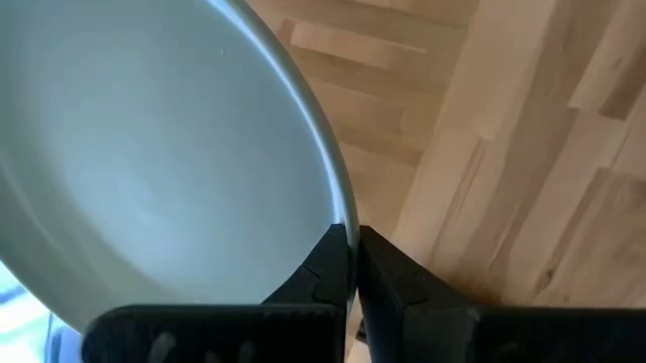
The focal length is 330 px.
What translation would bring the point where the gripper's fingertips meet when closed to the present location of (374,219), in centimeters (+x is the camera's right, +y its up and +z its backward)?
(4.3, -1.9, -24.3)

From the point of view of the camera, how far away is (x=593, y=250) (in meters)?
0.29

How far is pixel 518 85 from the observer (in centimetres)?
28.9

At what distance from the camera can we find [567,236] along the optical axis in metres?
0.30

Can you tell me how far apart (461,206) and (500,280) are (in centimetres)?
8.4

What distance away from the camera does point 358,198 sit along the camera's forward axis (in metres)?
0.35

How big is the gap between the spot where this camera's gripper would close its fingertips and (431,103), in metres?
0.24

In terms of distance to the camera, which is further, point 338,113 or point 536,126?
point 338,113

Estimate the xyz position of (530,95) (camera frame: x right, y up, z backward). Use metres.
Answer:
(0.182, 0.079, -0.288)

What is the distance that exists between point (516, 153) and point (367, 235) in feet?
0.87

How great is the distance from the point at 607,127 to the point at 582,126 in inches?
0.68

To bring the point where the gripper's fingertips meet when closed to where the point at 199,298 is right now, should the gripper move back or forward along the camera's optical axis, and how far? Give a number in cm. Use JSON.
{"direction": "forward", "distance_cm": 4.1}

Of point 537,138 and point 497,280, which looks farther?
point 497,280

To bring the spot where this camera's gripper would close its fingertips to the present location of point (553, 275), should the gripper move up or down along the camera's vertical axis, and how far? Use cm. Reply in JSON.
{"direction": "down", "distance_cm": 6.8}

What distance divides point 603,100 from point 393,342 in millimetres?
318

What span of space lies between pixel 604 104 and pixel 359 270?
30.3 cm

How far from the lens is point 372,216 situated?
1.158 feet

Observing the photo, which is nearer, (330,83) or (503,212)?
(503,212)

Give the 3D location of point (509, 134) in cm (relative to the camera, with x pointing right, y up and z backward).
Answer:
(16.9, 4.6, -29.9)

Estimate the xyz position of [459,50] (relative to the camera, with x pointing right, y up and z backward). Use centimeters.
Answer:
(12.4, 12.3, -29.9)

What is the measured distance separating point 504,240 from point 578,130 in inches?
4.60

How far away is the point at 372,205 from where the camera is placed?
0.35m

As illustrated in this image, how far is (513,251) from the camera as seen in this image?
315 mm

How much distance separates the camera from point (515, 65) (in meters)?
0.29

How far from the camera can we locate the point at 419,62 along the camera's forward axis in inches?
12.26
